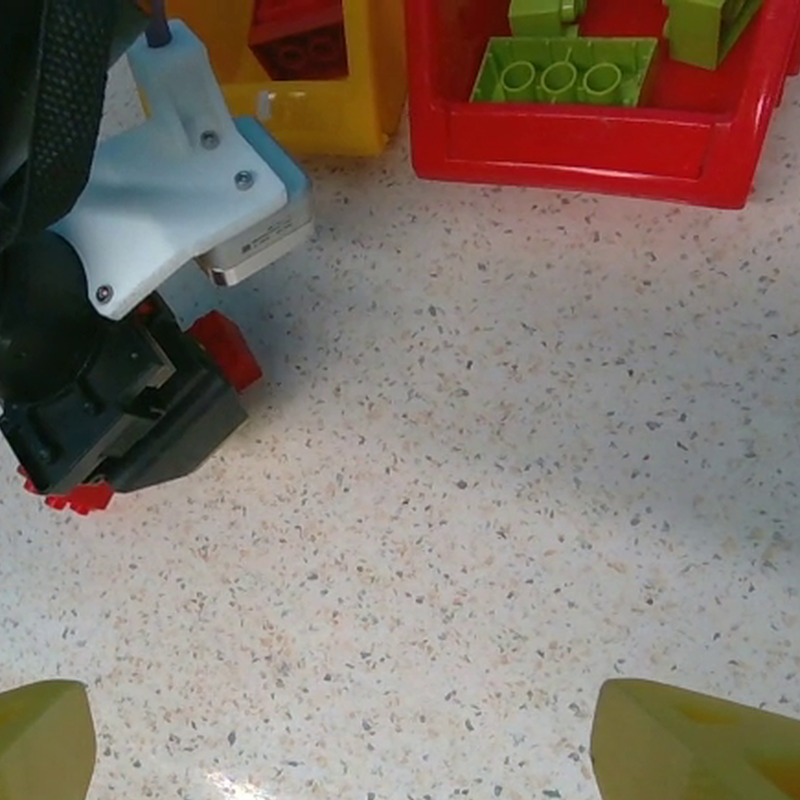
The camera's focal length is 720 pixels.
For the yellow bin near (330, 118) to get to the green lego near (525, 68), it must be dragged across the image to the right.
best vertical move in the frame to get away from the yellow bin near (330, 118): down
